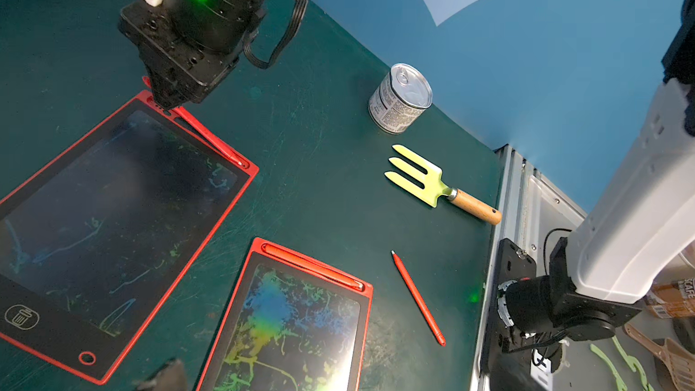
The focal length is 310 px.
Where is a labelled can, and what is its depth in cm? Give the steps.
Pixel: (400, 99)
Edge pixels: (375, 121), (422, 74)
Size in pixels = √((422 − 375)² + (121 − 74)²) = 66 px
Actual size ≈ 9.3 cm
Depth = focal length × actual size ÷ size in pixels = 310 × 9.3 ÷ 66 = 43.7 cm
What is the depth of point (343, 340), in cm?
30.8
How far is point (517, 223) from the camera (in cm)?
50.0
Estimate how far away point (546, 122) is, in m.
0.54
